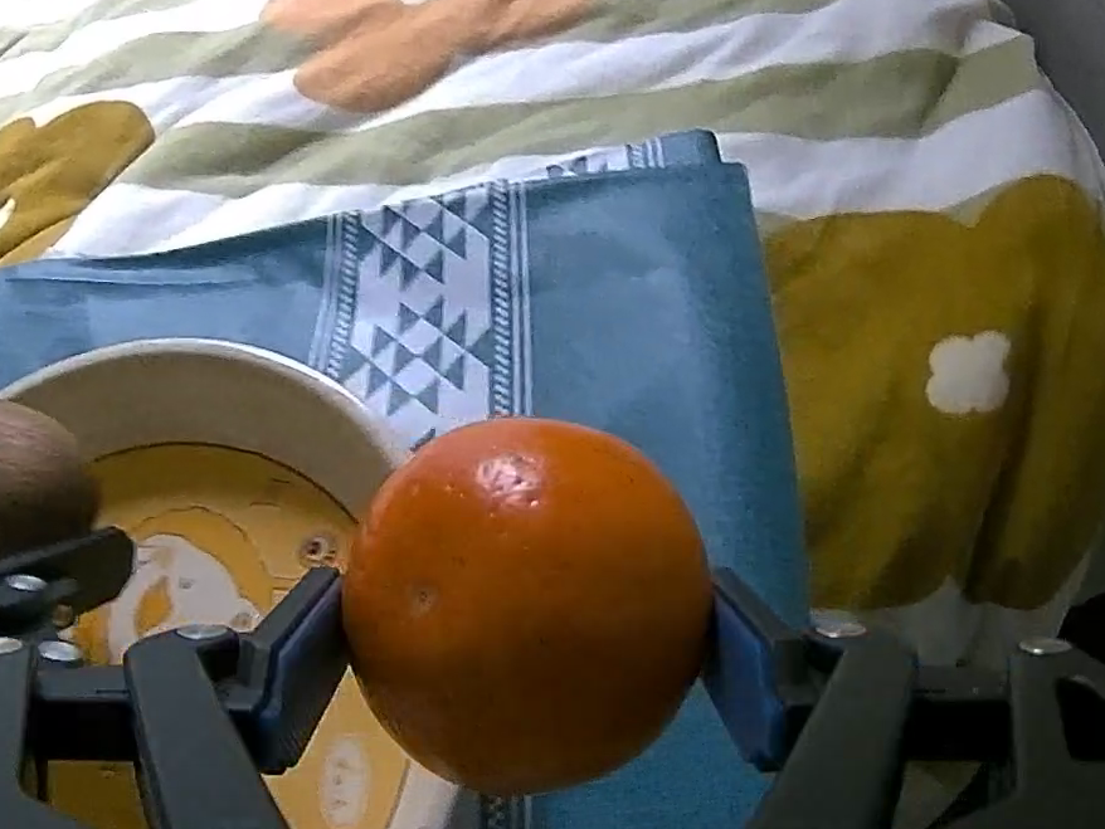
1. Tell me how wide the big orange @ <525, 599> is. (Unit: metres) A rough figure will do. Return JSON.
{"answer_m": 0.05}
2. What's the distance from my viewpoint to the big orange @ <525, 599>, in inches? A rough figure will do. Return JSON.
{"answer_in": 4}
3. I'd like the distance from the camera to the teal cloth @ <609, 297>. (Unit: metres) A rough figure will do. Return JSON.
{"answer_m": 0.28}
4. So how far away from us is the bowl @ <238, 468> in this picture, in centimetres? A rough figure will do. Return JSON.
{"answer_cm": 26}
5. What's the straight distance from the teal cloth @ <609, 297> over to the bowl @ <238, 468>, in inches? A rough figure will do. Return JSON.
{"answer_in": 5}
